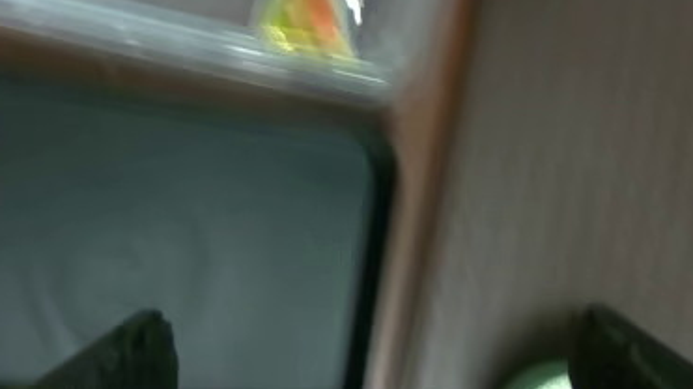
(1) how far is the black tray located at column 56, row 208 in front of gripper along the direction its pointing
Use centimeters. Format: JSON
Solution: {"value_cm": 20.2}
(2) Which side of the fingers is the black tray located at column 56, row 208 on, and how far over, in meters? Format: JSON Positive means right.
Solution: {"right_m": -0.167}
